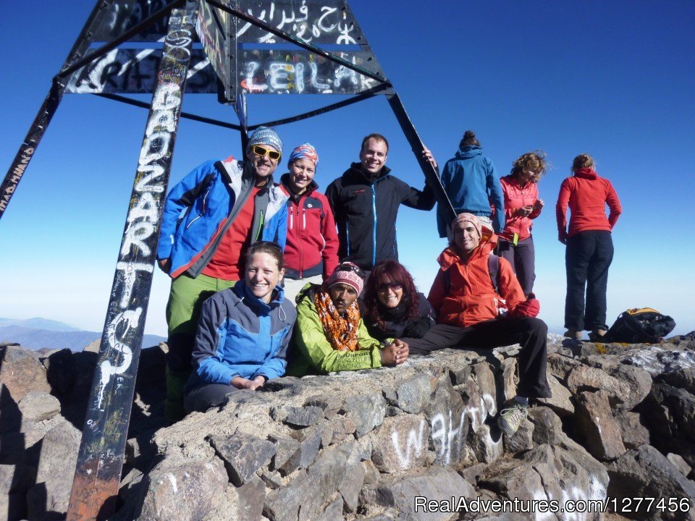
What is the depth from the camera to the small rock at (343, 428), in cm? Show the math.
Opposite edges: (341, 416), (341, 441)
Real span across the line of sight ≈ 18.1 cm
Apparent span = 441 - 416 = 25 px
Focal length ≈ 450 px
Depth = focal length * real span / apparent span = 450 * 18.1 / 25 = 325.8 cm
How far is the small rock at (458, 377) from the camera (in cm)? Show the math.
Opposite edges: (448, 375), (471, 370)
Real span across the line of sight ≈ 22.4 cm
Apparent span = sqrt((471 - 448)^2 + (375 - 370)^2) = 24 px
Depth = focal length * real span / apparent span = 450 * 22.4 / 24 = 420.0 cm
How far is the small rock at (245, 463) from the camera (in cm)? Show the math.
Opposite edges: (210, 445), (275, 445)
Real span across the line of sight ≈ 35.8 cm
Apparent span = 275 - 210 = 65 px
Depth = focal length * real span / apparent span = 450 * 35.8 / 65 = 247.8 cm
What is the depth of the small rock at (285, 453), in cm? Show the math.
Opposite edges: (278, 434), (278, 469)
Real span across the line of sight ≈ 21.2 cm
Apparent span = 469 - 434 = 35 px
Depth = focal length * real span / apparent span = 450 * 21.2 / 35 = 272.6 cm
